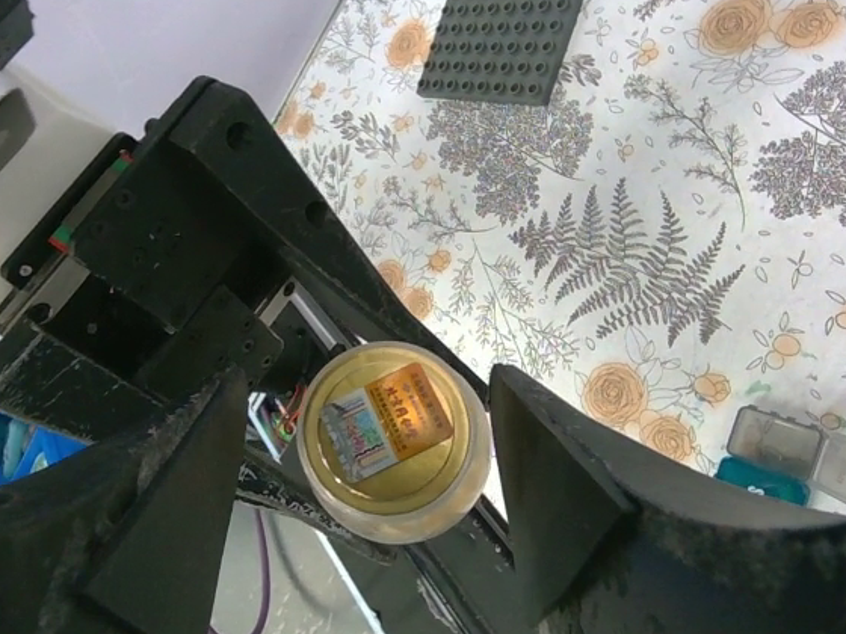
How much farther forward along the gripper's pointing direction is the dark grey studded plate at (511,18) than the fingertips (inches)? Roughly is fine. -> ~16 inches.
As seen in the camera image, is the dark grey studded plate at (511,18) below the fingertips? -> No.
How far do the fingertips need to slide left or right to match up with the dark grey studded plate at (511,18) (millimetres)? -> 109 millimetres to the right.
